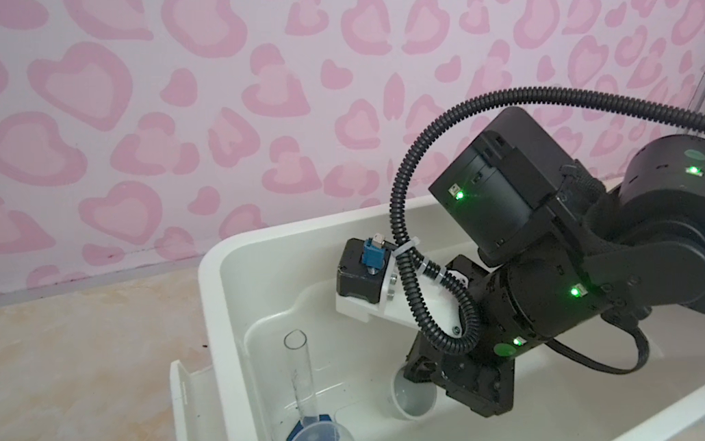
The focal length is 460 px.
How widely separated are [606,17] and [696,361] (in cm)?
49.0

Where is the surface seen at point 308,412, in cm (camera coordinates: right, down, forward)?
(-3.5, 16.2, 42.3)

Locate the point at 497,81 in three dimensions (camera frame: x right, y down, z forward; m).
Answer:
(0.200, -0.177, 0.606)

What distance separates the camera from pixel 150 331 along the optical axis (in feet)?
1.649

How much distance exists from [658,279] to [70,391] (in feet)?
1.572

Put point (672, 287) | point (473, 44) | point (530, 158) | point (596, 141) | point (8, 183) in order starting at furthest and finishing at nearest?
point (596, 141) → point (473, 44) → point (8, 183) → point (530, 158) → point (672, 287)

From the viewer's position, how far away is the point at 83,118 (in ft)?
1.641

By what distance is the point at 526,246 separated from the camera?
24.9 centimetres

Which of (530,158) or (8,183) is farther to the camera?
(8,183)

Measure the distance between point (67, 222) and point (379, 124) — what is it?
34.5 centimetres

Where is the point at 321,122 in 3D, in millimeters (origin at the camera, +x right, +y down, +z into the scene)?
(-30, -106, 567)

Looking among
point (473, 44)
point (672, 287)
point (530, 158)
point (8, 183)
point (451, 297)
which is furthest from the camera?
point (473, 44)

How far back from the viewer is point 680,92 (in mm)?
720

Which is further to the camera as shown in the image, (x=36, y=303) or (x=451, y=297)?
(x=36, y=303)

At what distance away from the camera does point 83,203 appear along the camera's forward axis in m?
0.542

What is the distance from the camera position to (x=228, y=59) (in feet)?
1.658

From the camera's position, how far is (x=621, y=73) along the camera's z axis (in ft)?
2.162

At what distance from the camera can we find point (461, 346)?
0.277 meters

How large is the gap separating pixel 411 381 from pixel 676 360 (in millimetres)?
218

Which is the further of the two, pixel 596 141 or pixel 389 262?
pixel 596 141

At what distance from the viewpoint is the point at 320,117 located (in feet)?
1.849

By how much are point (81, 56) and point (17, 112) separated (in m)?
0.074

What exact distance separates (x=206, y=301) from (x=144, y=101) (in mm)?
280
